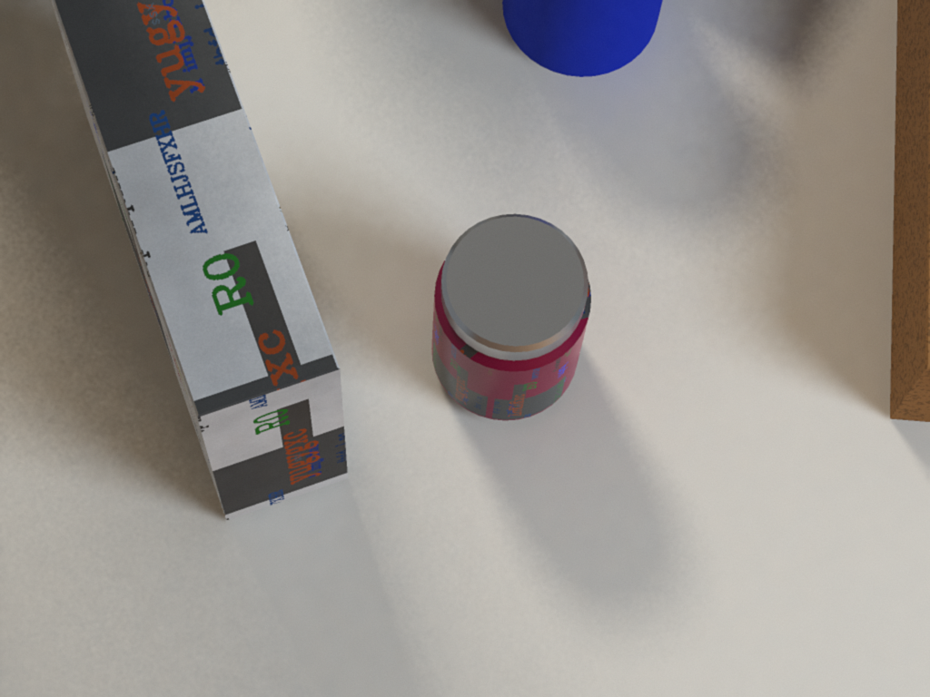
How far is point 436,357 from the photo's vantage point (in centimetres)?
101.7

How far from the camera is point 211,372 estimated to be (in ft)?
2.86

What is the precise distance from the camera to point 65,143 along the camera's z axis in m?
1.07

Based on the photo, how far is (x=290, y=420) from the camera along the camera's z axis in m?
0.91

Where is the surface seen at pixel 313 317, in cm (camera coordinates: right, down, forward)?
(-5.8, -1.2, 88.0)

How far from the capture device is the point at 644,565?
1020 mm

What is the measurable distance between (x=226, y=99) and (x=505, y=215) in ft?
0.43

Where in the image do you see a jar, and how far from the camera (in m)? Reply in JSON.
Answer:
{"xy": [509, 317], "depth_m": 0.950}

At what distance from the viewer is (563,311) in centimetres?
95.1

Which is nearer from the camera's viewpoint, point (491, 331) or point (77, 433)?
point (491, 331)

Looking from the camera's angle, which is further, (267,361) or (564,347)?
(564,347)

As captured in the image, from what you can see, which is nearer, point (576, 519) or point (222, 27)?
point (576, 519)

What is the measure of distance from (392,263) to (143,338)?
0.12 meters

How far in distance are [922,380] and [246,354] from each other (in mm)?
301

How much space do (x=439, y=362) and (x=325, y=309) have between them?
68 millimetres

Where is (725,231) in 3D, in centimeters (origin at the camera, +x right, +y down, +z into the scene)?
(12.1, -5.4, 107.0)

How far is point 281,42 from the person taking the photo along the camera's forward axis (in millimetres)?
1094

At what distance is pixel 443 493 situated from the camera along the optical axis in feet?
3.37
